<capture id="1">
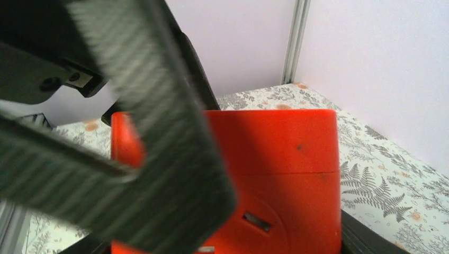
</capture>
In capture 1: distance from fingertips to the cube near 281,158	2 inches
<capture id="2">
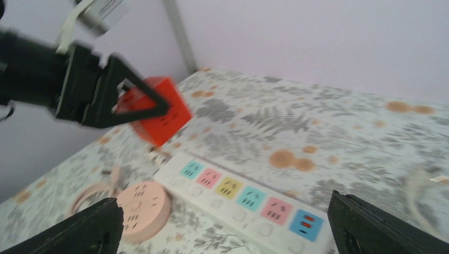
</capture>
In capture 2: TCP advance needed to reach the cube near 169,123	7 inches
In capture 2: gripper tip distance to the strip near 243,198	10 inches
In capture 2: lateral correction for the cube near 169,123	left
